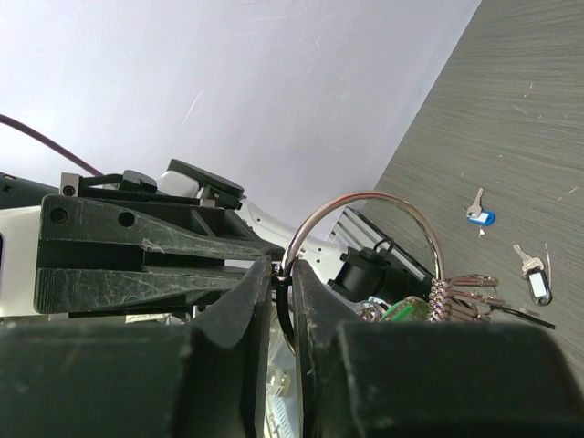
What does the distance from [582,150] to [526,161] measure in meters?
0.07

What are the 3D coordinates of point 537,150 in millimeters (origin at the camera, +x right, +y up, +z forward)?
(357, 104, 505)

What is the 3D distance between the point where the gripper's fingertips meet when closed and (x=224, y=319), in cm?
6.9

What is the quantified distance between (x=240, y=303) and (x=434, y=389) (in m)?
0.07

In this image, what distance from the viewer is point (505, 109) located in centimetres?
57.6

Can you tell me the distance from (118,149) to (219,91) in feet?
0.77

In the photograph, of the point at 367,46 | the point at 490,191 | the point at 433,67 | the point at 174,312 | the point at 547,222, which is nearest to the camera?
the point at 174,312

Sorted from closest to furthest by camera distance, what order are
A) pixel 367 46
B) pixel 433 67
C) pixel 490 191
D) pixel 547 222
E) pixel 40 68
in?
1. pixel 547 222
2. pixel 490 191
3. pixel 40 68
4. pixel 367 46
5. pixel 433 67

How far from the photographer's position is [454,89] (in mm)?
702

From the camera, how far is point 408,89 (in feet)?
2.69

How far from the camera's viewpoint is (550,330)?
415 millimetres

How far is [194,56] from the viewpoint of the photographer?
0.69m

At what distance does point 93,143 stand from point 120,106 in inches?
3.69

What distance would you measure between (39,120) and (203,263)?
677 mm

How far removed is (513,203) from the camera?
51.0cm

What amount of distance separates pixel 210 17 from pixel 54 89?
0.32m

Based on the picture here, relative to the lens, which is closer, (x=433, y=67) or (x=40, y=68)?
(x=40, y=68)

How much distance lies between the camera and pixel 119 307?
16.9 centimetres

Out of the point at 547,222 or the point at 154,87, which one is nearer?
the point at 547,222

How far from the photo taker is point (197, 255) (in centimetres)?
17.2

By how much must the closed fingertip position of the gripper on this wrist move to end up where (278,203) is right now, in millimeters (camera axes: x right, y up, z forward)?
(-18, 64, 706)

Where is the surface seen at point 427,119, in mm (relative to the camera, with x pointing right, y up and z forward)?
(293, 216, 745)

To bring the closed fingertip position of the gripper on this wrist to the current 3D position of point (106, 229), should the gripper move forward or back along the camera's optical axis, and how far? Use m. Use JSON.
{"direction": "forward", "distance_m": 0.023}

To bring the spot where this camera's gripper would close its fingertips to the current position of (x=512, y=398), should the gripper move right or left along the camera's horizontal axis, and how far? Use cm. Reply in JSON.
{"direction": "right", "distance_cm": 2.1}

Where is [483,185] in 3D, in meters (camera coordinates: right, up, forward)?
(0.312, 0.060, 0.566)

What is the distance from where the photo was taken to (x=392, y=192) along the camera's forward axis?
76.7cm
